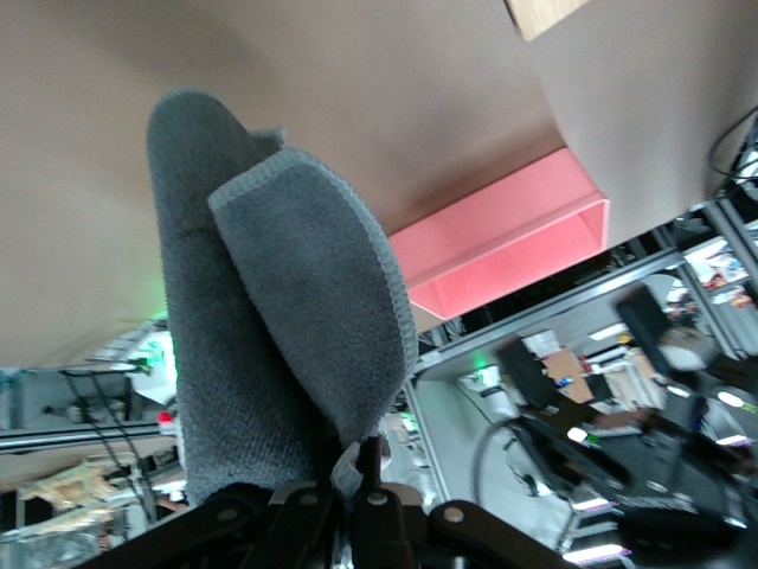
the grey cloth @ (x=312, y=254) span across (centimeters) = 5.0
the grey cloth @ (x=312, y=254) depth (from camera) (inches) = 6.0
